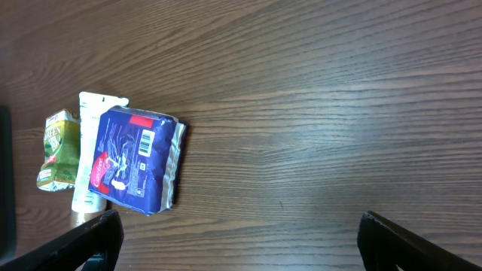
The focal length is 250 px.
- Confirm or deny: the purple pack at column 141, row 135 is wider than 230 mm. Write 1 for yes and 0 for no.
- 0
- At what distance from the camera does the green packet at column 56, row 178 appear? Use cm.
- About 38.0 cm
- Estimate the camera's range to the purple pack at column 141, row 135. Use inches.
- About 12.4 in
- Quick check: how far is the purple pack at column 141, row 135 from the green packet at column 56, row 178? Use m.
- About 0.185 m
